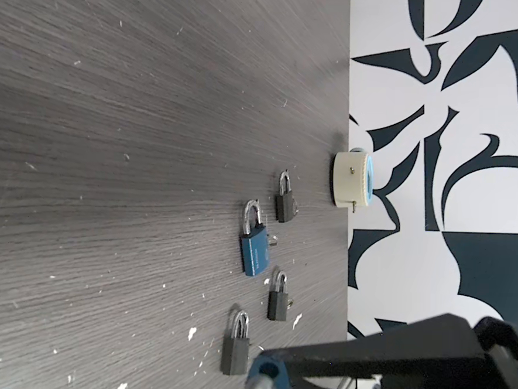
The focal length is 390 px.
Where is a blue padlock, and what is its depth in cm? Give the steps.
Location: (254, 233)
Opposite edges: (251, 200), (256, 274)
Size in the image = sqrt((256 - 251)**2 + (274 - 200)**2) = 74 px
Physical size ~ 6.6 cm
Distance from the camera = focal length * physical size / size in the image = 390 * 6.6 / 74 = 34.8 cm
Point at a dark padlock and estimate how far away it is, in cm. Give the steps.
Location: (277, 299)
Opposite edges: (277, 320), (280, 272)
Size in the image = sqrt((280 - 277)**2 + (320 - 272)**2) = 48 px
Physical size ~ 5.0 cm
Distance from the camera = focal length * physical size / size in the image = 390 * 5.0 / 48 = 40.6 cm
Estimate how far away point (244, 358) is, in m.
0.35
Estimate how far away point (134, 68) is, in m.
0.24
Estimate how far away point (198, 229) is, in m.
0.30
